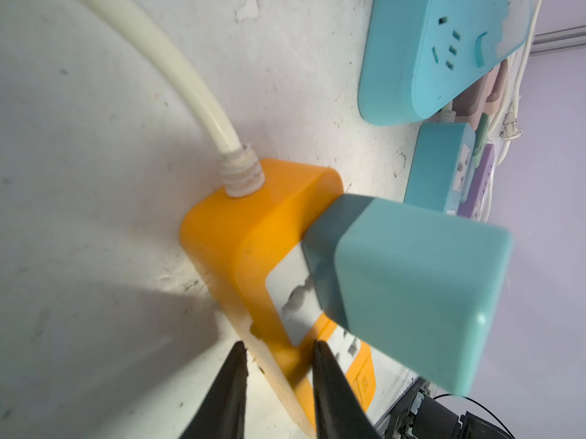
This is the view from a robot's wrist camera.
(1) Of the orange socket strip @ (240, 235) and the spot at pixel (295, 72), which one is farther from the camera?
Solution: The spot at pixel (295, 72)
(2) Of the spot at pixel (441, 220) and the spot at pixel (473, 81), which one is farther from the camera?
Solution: The spot at pixel (473, 81)
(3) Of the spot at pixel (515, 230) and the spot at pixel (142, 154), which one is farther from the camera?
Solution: The spot at pixel (515, 230)
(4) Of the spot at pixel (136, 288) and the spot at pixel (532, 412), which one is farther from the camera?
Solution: The spot at pixel (532, 412)
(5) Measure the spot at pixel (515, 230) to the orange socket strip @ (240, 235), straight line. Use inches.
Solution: 31.1 in
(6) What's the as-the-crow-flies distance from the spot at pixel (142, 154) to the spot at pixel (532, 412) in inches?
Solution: 34.8 in
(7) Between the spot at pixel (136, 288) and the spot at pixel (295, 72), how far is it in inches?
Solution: 3.7 in
